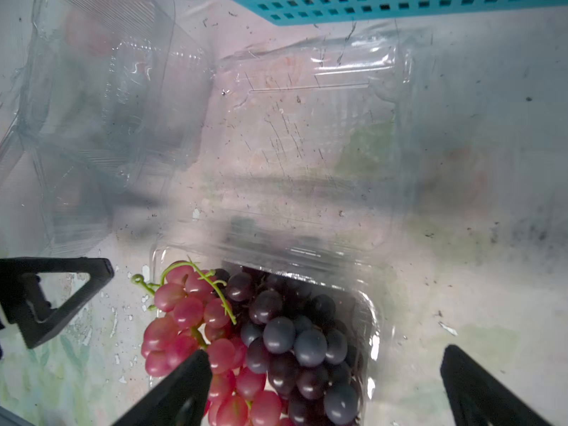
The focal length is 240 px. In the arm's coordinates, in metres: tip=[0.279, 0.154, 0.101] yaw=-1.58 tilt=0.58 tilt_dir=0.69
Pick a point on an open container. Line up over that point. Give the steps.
Open container: at (371, 320)
Spot straight below the gripper: (365, 289)
Offset right in the picture ~ 0.004 m
Offset up in the picture ~ -0.021 m
Picture right, in the arm's axes = (cos(yaw), sin(yaw)) = (cos(-1.58), sin(-1.58)) = (-0.009, -1.000)
Picture up, in the arm's axes = (-sin(yaw), cos(yaw)) = (1.000, -0.009)
Move = offset right * picture right + offset up * picture up = 0.004 * (-0.009, -1.000) + (-0.021) * (1.000, -0.009) = (-0.021, -0.004) m
Target = tip + move = (0.279, 0.154) + (-0.021, -0.004) = (0.258, 0.150) m
Distance to move = sqrt((-0.021)**2 + (-0.004)**2) = 0.021 m
Already lined up (within 0.02 m)? 0.021 >= 0.02, so no
